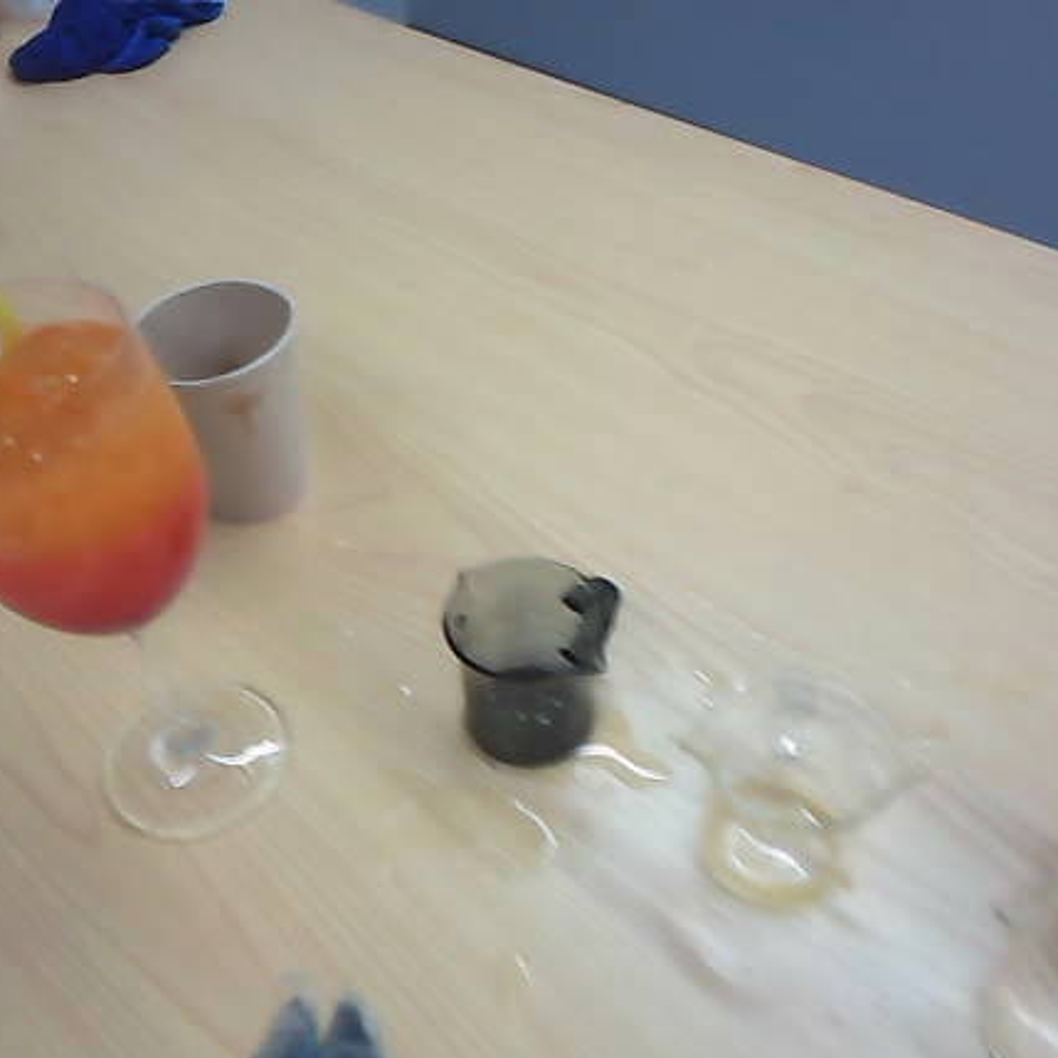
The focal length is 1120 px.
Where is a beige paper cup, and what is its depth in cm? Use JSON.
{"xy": [223, 334], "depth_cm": 52.4}
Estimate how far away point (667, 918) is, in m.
0.387
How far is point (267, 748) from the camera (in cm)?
44.8
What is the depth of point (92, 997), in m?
0.389
